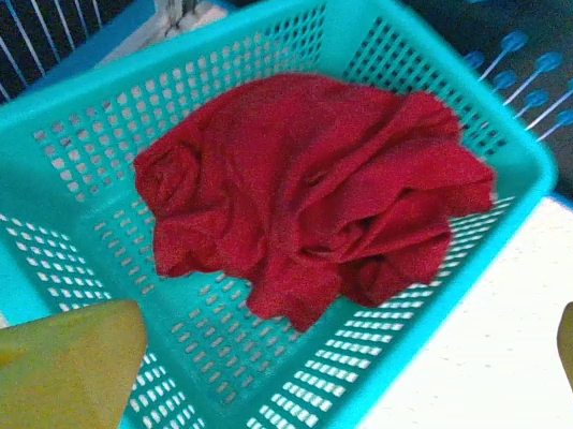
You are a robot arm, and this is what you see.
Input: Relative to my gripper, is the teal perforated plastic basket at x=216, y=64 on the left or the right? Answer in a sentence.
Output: From the hand's current position, the teal perforated plastic basket at x=216, y=64 is to the left.
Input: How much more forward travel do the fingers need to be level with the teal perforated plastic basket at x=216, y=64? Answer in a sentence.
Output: Moving straight along its axis, the tool tip reaches the level of the teal perforated plastic basket at x=216, y=64 after 25.5 cm.
